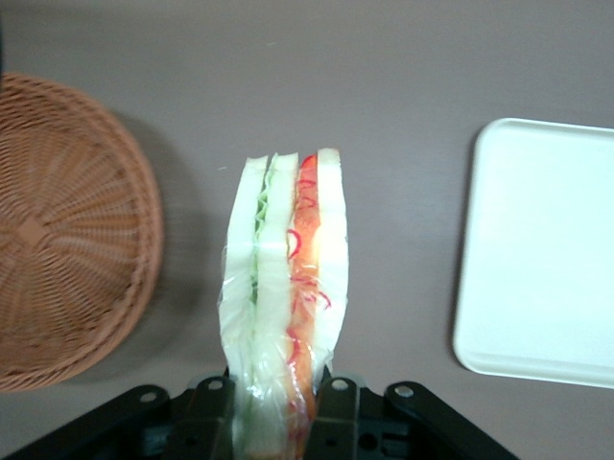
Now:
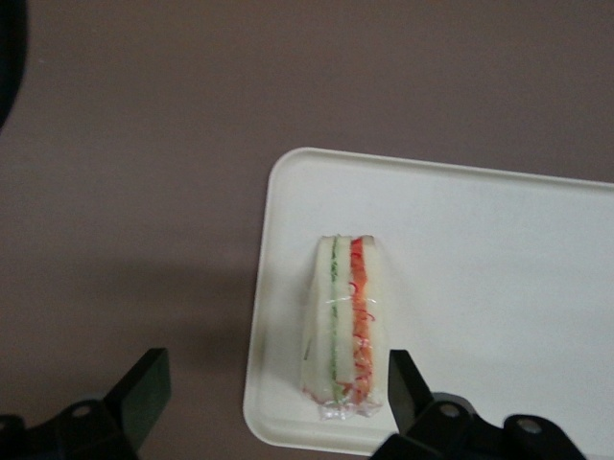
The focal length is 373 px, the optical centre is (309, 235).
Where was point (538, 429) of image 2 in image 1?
on the gripper
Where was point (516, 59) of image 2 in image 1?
out of view
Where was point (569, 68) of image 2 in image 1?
out of view
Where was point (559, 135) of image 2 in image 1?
out of view
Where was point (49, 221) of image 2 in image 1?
hidden
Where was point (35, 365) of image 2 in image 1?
hidden
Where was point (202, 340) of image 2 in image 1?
[415, 285]
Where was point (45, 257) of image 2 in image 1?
hidden
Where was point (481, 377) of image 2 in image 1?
out of view
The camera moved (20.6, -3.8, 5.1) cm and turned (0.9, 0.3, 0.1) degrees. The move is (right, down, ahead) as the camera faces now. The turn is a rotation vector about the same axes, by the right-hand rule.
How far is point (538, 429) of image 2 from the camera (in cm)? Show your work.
Same point in image 1: it moves with the camera, so can't triangulate
Depth by eye ≈ 9.3 cm
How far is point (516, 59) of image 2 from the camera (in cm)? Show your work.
Same point in image 1: out of view, so can't triangulate
Depth by eye ≈ 34.0 cm
